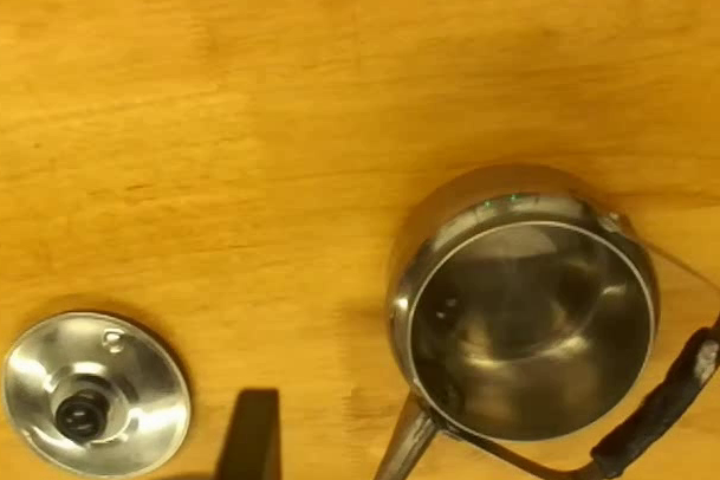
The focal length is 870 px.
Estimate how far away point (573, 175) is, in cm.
38.1
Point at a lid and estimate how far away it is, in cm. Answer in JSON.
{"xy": [95, 383], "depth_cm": 41.6}
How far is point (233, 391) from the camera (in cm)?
43.8
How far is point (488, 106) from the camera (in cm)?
37.4
